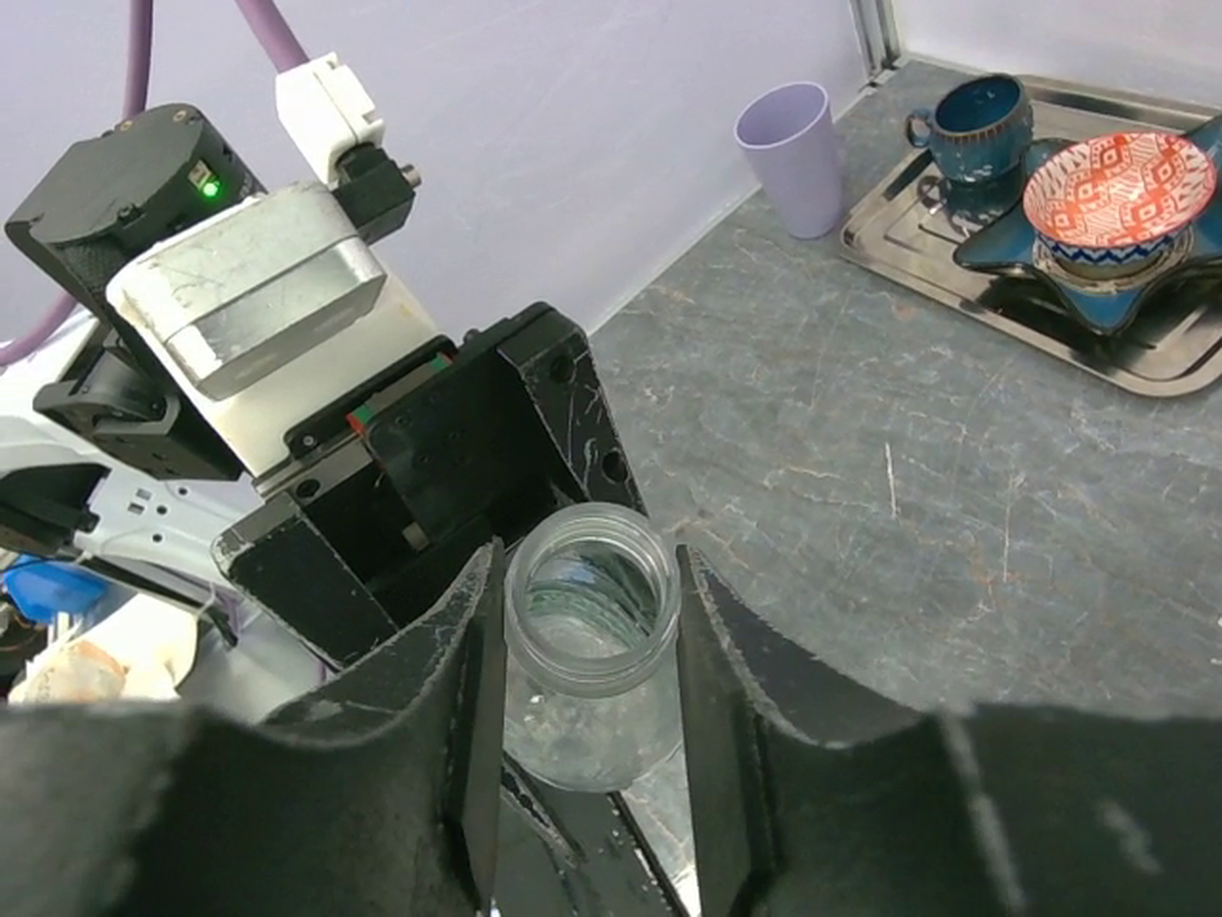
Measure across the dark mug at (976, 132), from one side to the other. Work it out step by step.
Actual span ≈ 9.0 cm
Edges: (952, 89), (1000, 175)
Span in the image = √((1000 − 952)² + (175 − 89)²) = 98 px
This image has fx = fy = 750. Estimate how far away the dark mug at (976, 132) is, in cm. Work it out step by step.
Distance = focal length × actual span ÷ span in the image = 750 × 9.0 ÷ 98 = 68.9 cm
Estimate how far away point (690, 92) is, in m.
0.807
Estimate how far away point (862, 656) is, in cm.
52.2
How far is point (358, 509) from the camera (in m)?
0.202
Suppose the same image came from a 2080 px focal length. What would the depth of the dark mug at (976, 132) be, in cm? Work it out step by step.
Distance = focal length × actual span ÷ span in the image = 2080 × 9.0 ÷ 98 = 191.0 cm
